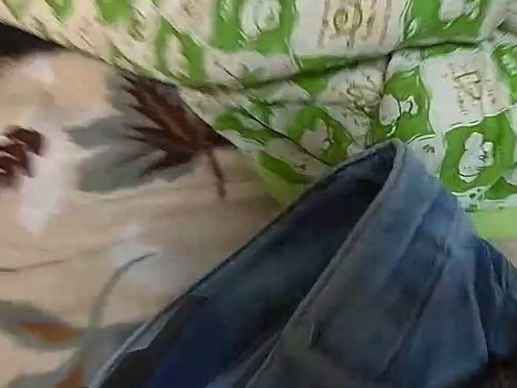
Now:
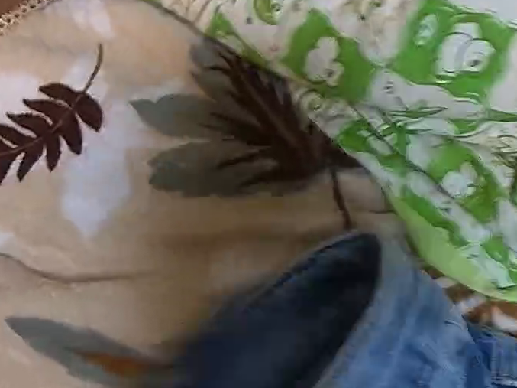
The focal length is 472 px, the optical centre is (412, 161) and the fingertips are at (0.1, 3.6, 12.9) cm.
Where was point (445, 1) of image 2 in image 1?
out of view
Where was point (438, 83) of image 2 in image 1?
[247, 46]
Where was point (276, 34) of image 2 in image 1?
[146, 47]
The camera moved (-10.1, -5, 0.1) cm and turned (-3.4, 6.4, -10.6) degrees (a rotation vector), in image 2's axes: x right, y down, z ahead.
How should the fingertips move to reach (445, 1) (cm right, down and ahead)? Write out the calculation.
Match in image 1: out of view, so can't triangulate
Depth ≈ 18.8 cm
Right of the camera ≈ 1.4 cm
Down from the camera ≈ -6.6 cm
From the fingertips = (right, down, depth) - fingertips = (1.4, -6.6, 18.8) - (0.1, 3.6, 12.9) = (1.3, -10.2, 5.9) cm
Between the fingers? no
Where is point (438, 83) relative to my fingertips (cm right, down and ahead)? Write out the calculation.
Match in image 1: (247, 46)
Lens distortion: large, but it mostly cancels out here
With the camera's turn undone = (247, 46) rotated by (3.4, -6.4, 10.6) degrees = (210, -25)
Disparity in x = 210 - 438 = -228 px
Pixels from centre = 210 - 412 = -202 px
Depth = (focal length * move right - pixels from centre * move ahead) / disparity = (472 * (-10.1) - (-202) * 0.1) / (-228) = (-4767.2 - (-20.2)) / (-228) = -4747 / (-228) = 20.8 cm
Right of the camera = (x - centre x) * depth / focal length = (438 - 412) * 20.8 / 472 = 1.1 cm
Down from the camera = (y - centre y) * depth / focal length = (83 - 161) * 20.8 / 472 = -3.4 cm
From the fingertips = (right, down, depth) - fingertips = (1.1, -3.4, 20.8) - (0.1, 3.6, 12.9) = (1.0, -7.0, 7.9) cm
Between the fingers? no
